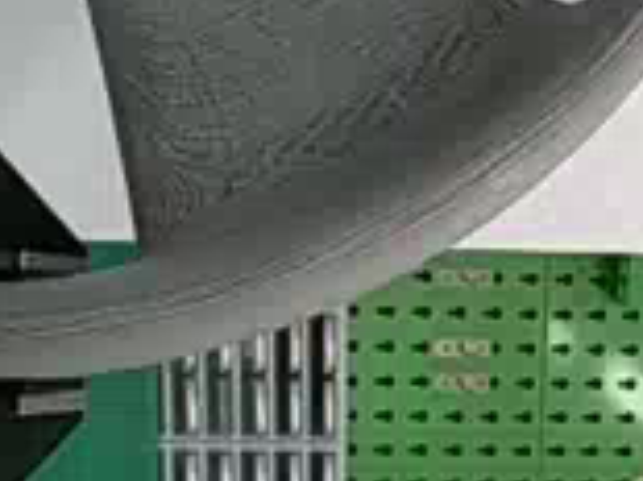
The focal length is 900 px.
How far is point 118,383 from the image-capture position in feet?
3.172

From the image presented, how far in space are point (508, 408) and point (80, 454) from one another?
2.021 feet

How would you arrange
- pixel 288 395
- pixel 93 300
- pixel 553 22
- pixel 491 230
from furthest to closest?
1. pixel 288 395
2. pixel 491 230
3. pixel 553 22
4. pixel 93 300

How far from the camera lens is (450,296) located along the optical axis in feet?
4.017

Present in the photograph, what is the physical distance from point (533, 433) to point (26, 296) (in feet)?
3.850

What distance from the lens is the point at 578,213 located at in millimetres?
358

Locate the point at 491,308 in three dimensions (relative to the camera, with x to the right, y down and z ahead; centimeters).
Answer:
(23.6, 9.5, 122.0)

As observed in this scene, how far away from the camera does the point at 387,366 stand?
1234 millimetres

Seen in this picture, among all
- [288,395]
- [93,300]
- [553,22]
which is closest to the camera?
[93,300]

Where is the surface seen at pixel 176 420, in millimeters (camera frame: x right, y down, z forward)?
(-173, 221, 1106)

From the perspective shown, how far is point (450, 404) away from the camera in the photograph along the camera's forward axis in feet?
4.031

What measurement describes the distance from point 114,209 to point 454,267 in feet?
2.935

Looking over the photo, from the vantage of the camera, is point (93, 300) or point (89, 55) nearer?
point (93, 300)

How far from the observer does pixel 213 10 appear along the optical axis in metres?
0.155

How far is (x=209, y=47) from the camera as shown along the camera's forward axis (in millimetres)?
155

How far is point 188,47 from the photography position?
0.508 feet

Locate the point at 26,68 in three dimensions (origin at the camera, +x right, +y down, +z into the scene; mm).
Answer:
(-111, -65, 370)

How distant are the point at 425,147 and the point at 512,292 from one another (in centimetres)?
111.1

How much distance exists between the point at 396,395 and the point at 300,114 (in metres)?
1.113

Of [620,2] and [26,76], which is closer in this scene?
[620,2]

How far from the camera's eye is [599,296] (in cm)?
120.7

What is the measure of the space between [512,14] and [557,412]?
3.742 feet

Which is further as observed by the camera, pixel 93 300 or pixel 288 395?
pixel 288 395
